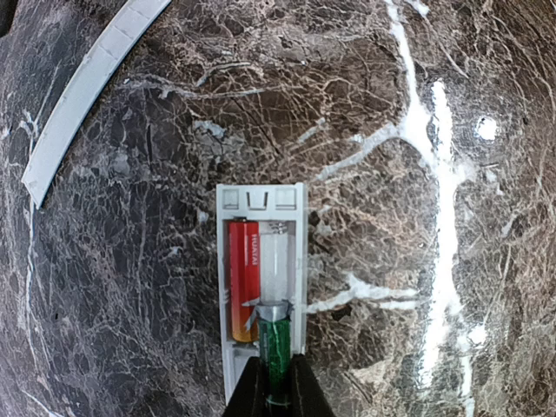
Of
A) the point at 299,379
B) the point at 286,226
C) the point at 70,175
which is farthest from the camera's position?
the point at 70,175

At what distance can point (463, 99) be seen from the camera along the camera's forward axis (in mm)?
98

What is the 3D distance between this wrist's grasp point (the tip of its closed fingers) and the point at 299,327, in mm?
16

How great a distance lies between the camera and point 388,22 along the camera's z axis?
103mm

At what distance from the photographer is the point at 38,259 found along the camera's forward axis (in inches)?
5.96

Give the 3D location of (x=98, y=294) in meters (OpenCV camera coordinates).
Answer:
(-0.094, 0.046, 0.139)

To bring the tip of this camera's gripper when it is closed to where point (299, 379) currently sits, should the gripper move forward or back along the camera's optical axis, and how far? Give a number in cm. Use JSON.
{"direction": "back", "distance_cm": 1.8}

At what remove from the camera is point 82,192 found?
0.456 feet

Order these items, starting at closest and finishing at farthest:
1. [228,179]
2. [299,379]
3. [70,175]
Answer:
[299,379] < [228,179] < [70,175]

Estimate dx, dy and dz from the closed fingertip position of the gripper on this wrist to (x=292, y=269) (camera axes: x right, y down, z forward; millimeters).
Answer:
(5, -34, 5)

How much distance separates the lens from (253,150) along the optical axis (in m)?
0.118

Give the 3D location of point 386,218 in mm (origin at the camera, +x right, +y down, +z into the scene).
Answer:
(44, 3, 107)

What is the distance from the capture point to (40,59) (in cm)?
14.8

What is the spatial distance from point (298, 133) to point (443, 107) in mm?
60

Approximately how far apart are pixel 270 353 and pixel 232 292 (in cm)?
2.7

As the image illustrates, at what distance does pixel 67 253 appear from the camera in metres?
0.144

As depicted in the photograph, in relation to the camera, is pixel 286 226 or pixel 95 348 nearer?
pixel 286 226

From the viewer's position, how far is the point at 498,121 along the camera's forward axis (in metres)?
0.095

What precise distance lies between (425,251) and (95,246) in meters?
0.156

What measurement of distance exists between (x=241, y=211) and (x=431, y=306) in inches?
3.31

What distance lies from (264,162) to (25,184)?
16.0 cm

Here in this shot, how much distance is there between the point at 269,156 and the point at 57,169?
0.419ft

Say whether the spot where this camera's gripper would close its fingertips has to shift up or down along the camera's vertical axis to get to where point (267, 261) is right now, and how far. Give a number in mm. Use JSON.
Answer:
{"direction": "up", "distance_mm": 37}

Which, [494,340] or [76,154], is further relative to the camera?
[76,154]

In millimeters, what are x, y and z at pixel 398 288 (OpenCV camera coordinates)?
(50, 31, 107)

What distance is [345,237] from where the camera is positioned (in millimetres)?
111

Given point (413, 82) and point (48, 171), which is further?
point (48, 171)
